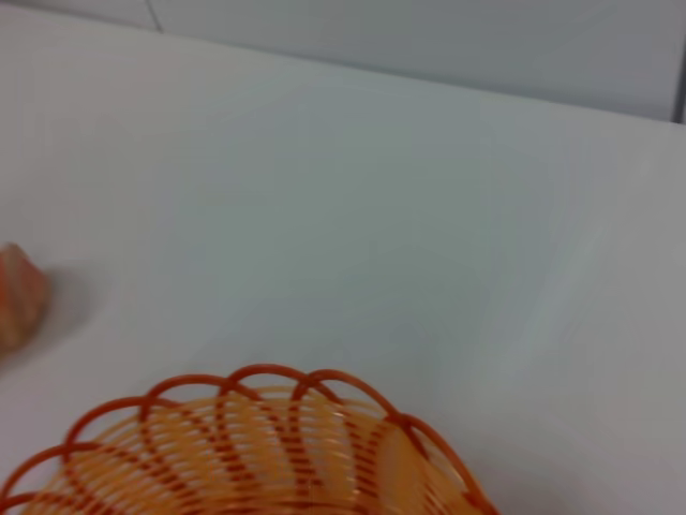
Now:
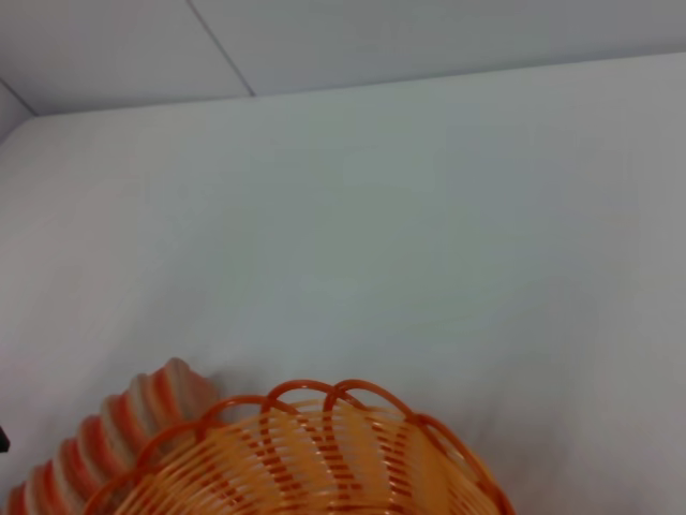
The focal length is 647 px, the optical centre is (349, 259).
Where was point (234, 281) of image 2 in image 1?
[93, 195]
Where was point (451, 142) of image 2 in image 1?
[320, 123]
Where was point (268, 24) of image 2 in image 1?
out of view
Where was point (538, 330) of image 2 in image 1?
[331, 287]
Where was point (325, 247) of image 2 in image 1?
[185, 184]
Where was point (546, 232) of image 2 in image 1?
[365, 213]
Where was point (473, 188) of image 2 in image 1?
[323, 165]
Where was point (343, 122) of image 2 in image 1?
[237, 82]
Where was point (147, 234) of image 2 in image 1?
[26, 135]
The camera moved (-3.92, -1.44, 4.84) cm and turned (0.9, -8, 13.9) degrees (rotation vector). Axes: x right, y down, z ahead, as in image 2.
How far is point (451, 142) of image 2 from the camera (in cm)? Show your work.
In image 1: (320, 123)
Lens distortion: small
Corrected for the turn = (320, 123) rotated by (-0.9, 8, -13.9) degrees = (379, 133)
Parallax in x = 379 − 451 = -72 px
Pixels from centre = 379 − 349 = 30 px
Depth = (focal length × move right − pixels from centre × move ahead) ÷ parallax = (647 × (-3.92) − 30 × 4.84) ÷ (-72) = (-2536.24 − 145.2) ÷ (-72) = -2681.44 ÷ (-72) = 37.2 cm
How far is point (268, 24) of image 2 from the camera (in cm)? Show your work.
In image 1: out of view, so can't triangulate
Estimated depth ≈ 45.3 cm
